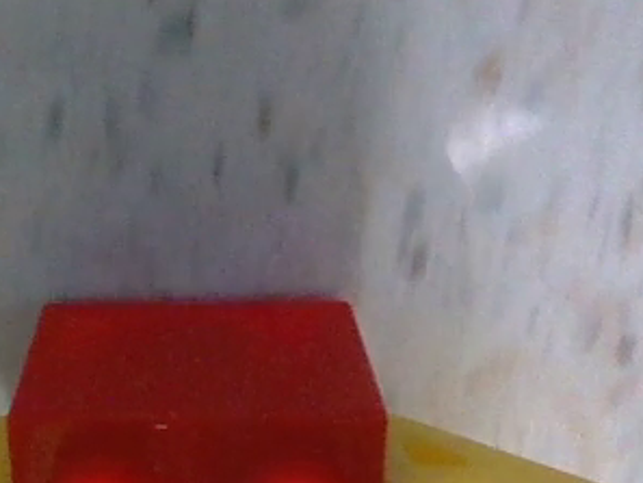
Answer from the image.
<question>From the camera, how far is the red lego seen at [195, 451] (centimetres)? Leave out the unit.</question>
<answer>7.2</answer>
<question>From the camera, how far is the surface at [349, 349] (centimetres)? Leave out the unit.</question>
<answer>8.3</answer>
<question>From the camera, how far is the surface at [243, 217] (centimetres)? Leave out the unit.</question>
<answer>8.6</answer>
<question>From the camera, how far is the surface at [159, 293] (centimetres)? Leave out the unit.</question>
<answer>8.9</answer>
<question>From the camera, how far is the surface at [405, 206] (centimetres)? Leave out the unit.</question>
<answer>8.9</answer>
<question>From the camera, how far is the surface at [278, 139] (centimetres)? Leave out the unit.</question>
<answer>8.3</answer>
